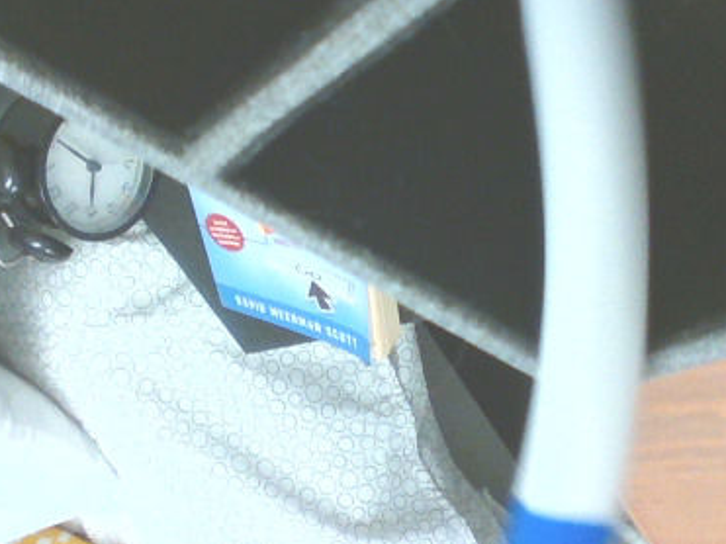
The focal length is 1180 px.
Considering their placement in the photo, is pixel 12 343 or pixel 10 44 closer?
pixel 10 44

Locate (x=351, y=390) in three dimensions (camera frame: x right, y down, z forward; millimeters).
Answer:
(-8, 81, 813)

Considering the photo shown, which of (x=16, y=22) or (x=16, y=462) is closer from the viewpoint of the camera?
(x=16, y=22)

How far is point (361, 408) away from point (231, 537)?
170mm

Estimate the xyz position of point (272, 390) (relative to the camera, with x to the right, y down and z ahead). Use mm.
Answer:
(-62, 82, 820)

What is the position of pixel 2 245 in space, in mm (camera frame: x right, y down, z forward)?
(-225, -17, 744)

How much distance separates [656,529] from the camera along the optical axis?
1.104ft

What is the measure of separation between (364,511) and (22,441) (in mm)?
254

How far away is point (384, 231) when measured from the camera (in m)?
0.20

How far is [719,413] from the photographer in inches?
11.57

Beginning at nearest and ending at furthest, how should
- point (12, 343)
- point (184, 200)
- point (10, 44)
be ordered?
point (10, 44) → point (184, 200) → point (12, 343)

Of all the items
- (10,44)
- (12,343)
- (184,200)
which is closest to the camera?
(10,44)

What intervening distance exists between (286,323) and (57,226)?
0.502 ft

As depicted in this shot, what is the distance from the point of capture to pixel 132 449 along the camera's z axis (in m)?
0.90

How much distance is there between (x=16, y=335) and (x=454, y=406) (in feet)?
1.09

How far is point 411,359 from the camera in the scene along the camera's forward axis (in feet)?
2.67

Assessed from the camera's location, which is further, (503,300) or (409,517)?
(409,517)

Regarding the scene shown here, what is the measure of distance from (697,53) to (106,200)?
0.56m

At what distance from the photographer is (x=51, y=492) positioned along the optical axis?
0.91 metres

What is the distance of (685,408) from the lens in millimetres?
298

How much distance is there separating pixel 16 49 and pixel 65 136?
1.870 ft

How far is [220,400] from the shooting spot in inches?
33.09

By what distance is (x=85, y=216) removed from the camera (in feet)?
2.40
